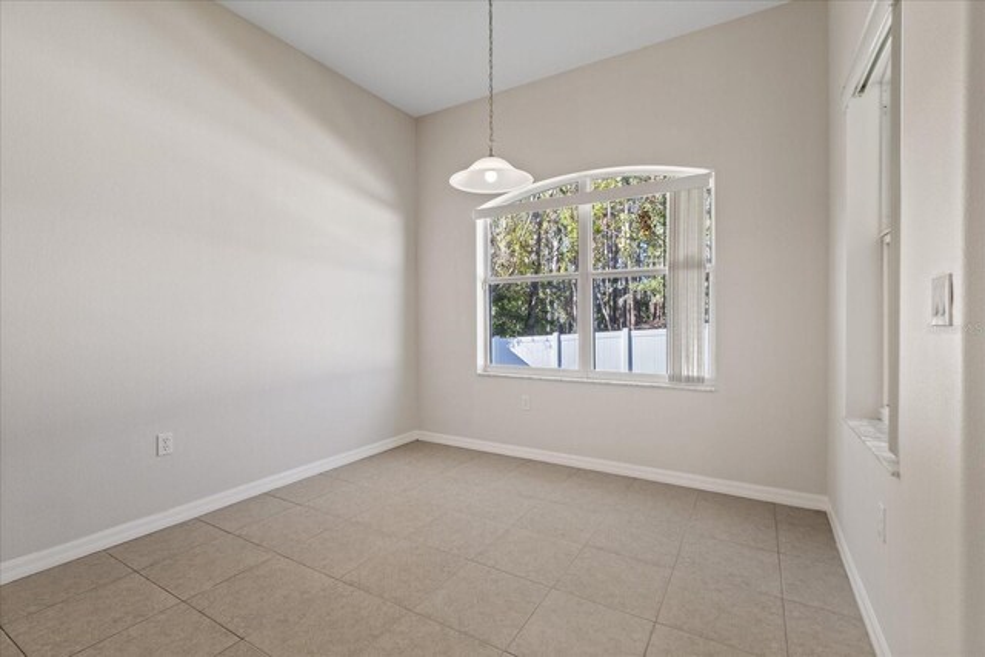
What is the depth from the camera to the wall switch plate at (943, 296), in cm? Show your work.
Edges: (942, 274), (941, 327)
Actual size across the line of sight ≈ 12.5 cm
Size in the image = √((942 − 941)² + (327 − 274)²) = 53 px
Focal length ≈ 460 px
Distance from the camera = focal length × actual size / size in the image = 460 × 12.5 / 53 = 108.5 cm
